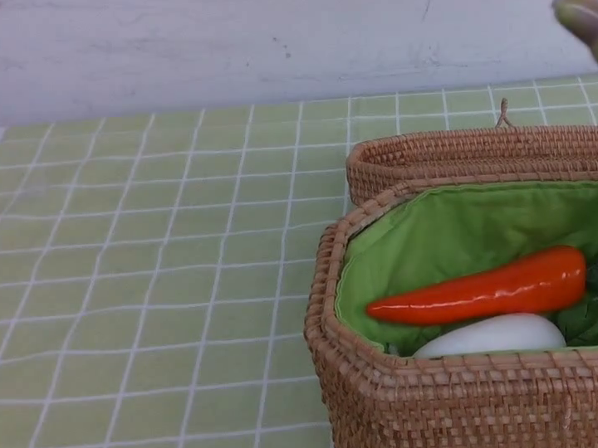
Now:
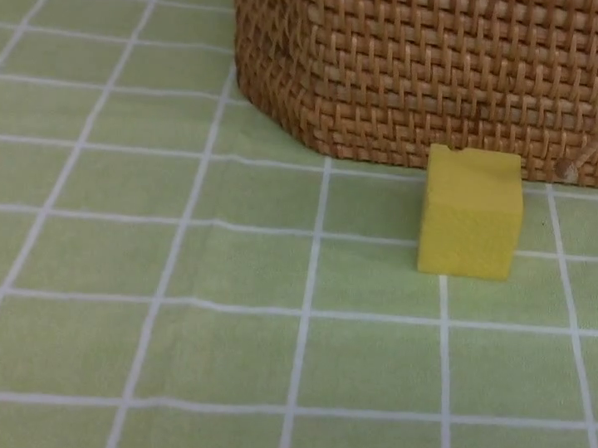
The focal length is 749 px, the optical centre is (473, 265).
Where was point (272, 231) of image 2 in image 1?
out of view
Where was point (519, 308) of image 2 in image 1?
out of view
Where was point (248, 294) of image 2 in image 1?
out of view
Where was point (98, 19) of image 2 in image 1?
[231, 413]
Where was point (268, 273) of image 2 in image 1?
out of view
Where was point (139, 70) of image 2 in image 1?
out of view
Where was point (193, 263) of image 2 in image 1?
out of view
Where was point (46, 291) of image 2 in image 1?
out of view
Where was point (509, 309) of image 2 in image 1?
out of view
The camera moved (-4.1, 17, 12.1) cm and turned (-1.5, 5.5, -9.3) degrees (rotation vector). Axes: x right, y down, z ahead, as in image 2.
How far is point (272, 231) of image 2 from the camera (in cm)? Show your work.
In image 1: out of view, so can't triangulate
Estimated depth: about 27.5 cm
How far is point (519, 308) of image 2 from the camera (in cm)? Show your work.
In image 1: out of view, so can't triangulate
Estimated depth: about 27.1 cm
